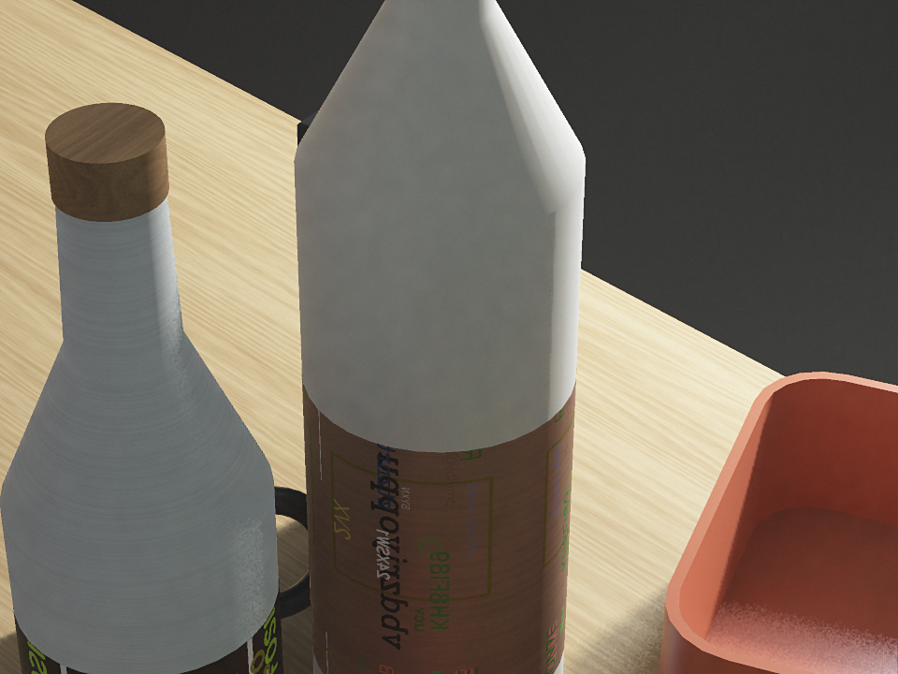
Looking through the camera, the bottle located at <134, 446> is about 25 inches away.
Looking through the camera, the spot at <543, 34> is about 111 inches away.
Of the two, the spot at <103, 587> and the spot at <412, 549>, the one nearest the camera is the spot at <103, 587>.
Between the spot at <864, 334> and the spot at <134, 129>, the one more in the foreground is the spot at <134, 129>.
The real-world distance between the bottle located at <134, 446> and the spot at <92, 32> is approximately 27 inches.
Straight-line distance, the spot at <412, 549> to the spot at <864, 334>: 64 inches.
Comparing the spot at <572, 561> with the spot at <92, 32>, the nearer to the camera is the spot at <572, 561>.
